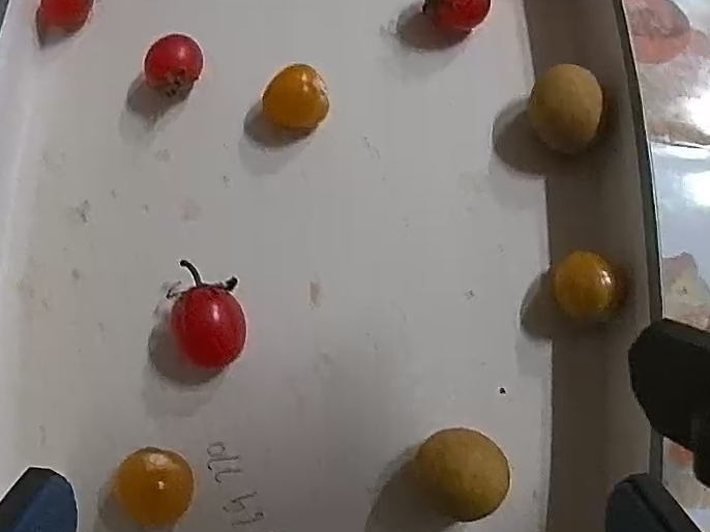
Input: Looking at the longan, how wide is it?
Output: 2.5 cm
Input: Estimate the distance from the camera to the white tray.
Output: 19.8 cm
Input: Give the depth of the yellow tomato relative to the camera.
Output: 16.7 cm
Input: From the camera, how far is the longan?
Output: 16.1 cm
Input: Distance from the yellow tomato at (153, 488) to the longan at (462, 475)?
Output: 8.4 cm
